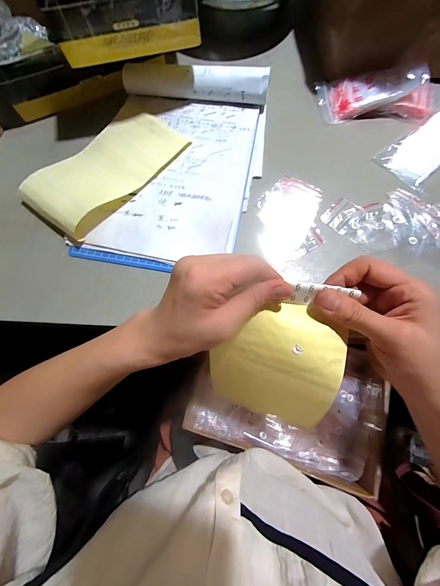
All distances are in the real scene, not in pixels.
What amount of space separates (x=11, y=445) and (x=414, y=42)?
2.237 feet

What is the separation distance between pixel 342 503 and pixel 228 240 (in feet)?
1.15

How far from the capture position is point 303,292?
0.20 meters

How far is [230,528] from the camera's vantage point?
0.20 metres

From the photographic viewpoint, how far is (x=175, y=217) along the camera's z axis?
1.045ft

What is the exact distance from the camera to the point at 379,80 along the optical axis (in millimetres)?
337

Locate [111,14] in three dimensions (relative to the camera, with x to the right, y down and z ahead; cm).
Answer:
(-12.2, -31.5, 26.7)

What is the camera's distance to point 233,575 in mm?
179

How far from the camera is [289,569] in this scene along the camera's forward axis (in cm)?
18.5

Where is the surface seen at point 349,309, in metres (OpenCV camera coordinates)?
(0.106, 0.013, 0.196)

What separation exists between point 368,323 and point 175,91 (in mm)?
414

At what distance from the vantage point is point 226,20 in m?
0.40

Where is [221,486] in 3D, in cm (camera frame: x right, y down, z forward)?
(0.1, 17.9, 22.6)

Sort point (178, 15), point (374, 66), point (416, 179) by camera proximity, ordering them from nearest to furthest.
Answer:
point (178, 15), point (416, 179), point (374, 66)

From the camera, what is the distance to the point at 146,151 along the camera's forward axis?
0.34m

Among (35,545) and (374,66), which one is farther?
(374,66)

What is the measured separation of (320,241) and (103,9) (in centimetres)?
36.0

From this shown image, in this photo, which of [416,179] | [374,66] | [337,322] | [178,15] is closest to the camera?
[337,322]

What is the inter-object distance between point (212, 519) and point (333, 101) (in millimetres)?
537

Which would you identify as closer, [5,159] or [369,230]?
[369,230]

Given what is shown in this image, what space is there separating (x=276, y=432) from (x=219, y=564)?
0.19 meters

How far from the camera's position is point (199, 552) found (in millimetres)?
184

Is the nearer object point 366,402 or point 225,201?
point 225,201
